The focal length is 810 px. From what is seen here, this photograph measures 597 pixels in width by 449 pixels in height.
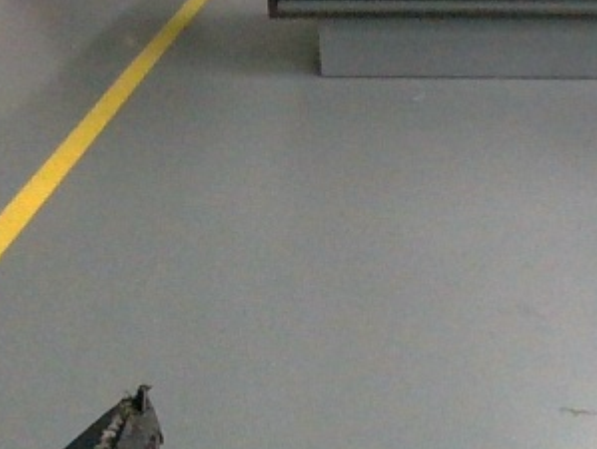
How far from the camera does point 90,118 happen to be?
169.5 cm

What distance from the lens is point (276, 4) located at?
71.86 inches

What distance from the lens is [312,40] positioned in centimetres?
212.4

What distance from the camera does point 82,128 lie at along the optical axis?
165.4cm
